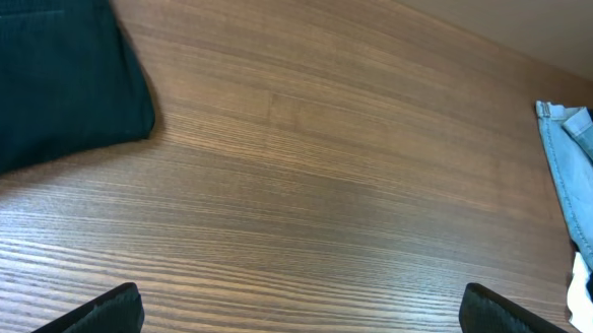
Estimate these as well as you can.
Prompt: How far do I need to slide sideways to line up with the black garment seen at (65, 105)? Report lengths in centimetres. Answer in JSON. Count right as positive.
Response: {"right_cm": -21.0}

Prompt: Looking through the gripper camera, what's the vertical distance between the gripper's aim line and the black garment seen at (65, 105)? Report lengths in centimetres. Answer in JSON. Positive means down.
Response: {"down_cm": -0.8}

